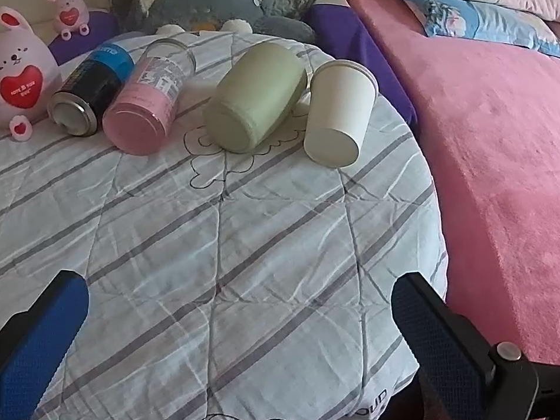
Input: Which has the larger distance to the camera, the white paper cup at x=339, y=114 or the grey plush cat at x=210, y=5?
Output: The grey plush cat
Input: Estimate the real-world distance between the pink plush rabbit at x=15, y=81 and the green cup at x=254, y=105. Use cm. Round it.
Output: 29 centimetres
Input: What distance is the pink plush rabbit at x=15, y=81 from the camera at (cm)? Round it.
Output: 37 centimetres
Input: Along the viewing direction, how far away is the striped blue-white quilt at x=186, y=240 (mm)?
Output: 290 millimetres
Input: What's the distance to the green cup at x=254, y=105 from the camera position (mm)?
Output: 327 millimetres
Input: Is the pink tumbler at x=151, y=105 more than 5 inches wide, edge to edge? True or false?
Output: False
